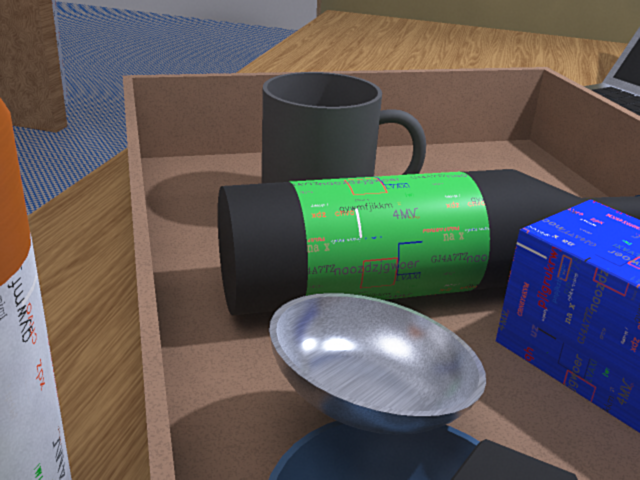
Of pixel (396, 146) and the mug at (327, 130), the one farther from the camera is pixel (396, 146).
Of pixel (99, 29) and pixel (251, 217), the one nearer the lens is pixel (251, 217).
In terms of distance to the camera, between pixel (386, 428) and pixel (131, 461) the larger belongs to pixel (131, 461).
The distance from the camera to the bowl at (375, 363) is 13.3 in.
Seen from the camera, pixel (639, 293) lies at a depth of 13.1 in.
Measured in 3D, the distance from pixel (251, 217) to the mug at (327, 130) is 4.8 in.
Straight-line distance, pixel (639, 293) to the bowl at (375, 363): 5.1 in.
